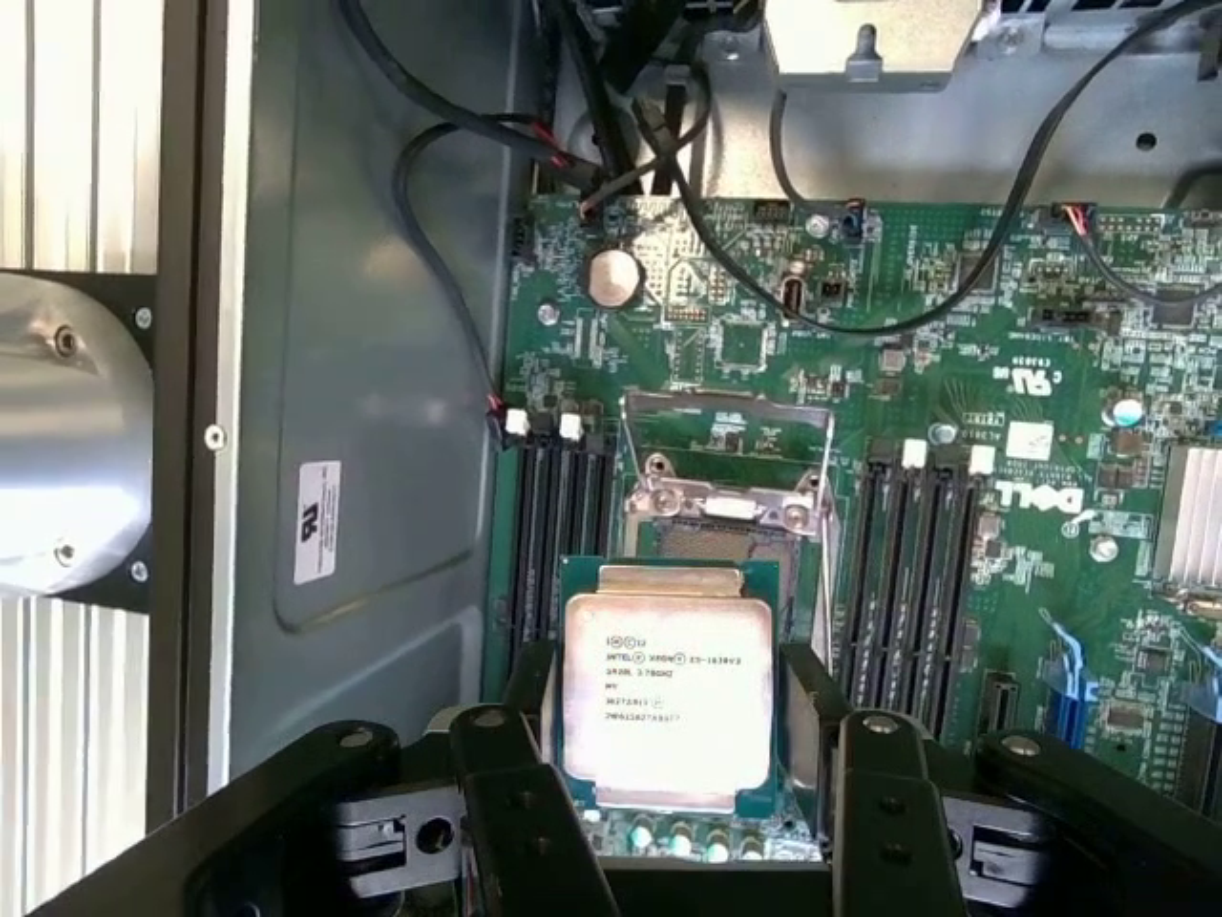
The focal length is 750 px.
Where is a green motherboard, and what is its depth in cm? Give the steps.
Position in the image: (1062, 386)
Edges: (499, 462), (1166, 505)
Span in the image = sqrt((1166 - 499)^2 + (505 - 462)^2) = 668 px
Real span: about 22.9 cm
Distance = focal length * real span / span in the image = 750 * 22.9 / 668 = 25.7 cm
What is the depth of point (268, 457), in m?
0.165
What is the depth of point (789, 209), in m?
0.259
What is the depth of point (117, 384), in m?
0.332
